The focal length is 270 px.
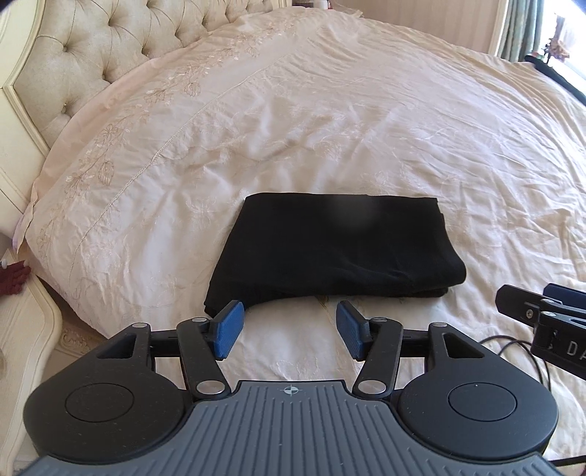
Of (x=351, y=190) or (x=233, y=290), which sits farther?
(x=351, y=190)

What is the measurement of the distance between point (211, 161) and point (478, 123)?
2.177 ft

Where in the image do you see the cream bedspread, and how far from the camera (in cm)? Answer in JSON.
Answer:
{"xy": [330, 128], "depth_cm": 51.7}

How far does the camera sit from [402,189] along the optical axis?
425 mm

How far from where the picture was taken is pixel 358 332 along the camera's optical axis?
97mm

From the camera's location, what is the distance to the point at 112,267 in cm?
34.9

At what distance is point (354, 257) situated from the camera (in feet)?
1.091

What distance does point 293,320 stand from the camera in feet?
1.017

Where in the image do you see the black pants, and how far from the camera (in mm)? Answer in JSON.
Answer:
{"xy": [330, 249], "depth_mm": 343}

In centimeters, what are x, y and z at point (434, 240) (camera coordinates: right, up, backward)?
(19.5, 0.4, -33.0)

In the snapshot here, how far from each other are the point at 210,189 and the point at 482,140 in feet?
2.023

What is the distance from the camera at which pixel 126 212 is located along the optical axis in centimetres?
40.9

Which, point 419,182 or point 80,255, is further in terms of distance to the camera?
point 419,182

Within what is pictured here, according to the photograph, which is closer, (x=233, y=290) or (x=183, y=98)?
(x=233, y=290)

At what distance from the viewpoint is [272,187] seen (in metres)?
0.453

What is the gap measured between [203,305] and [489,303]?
0.401m

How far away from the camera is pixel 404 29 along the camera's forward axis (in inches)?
39.56

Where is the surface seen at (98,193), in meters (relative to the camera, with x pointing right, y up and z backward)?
(-0.367, 0.095, -0.418)

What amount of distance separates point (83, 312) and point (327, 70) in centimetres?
85.9
